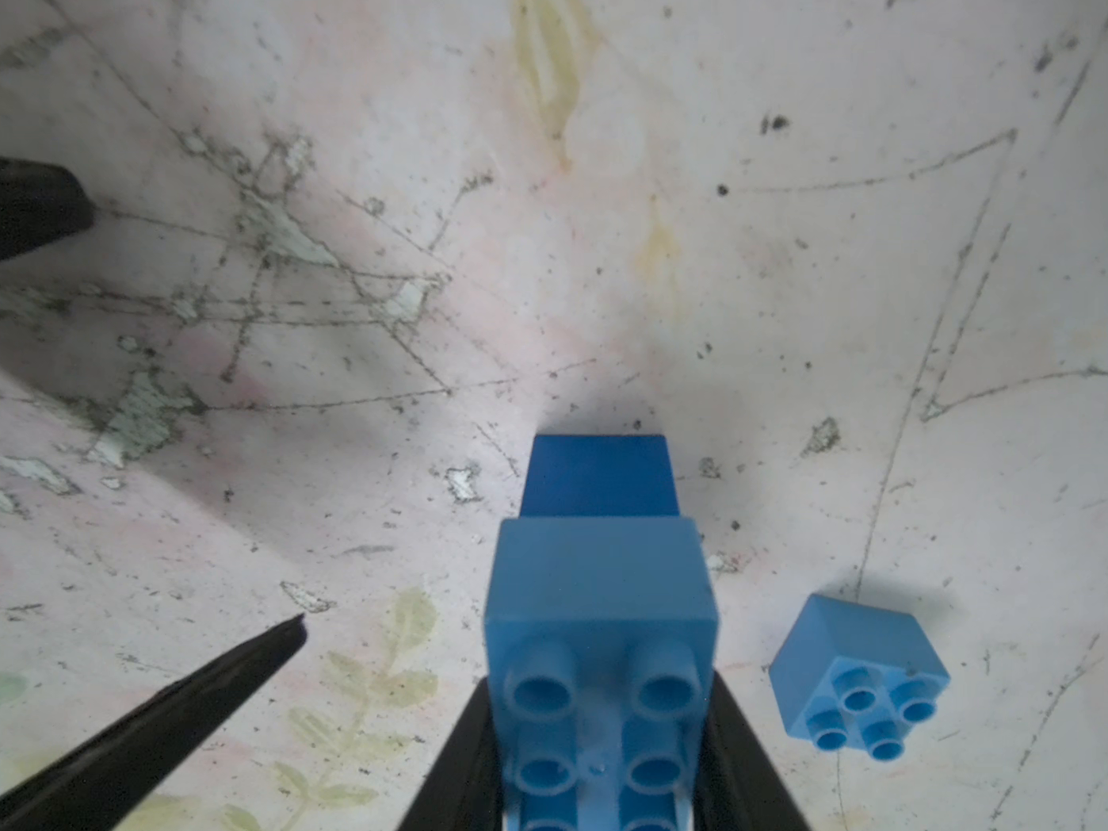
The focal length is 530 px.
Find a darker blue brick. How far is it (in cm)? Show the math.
Pixel: (597, 476)
Endpoints: (527, 475), (672, 475)
Size in pixels = 672 − 527 = 145 px
Actual size ≈ 3.1 cm
Depth = focal length × actual size ÷ size in pixels = 530 × 3.1 ÷ 145 = 11.3 cm
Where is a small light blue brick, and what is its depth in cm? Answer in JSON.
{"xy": [857, 678], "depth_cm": 13.5}
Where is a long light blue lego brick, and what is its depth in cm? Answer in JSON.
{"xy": [601, 595], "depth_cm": 7.2}
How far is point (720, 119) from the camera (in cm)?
9.8
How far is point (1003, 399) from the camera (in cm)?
12.2
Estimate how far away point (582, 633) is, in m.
0.070
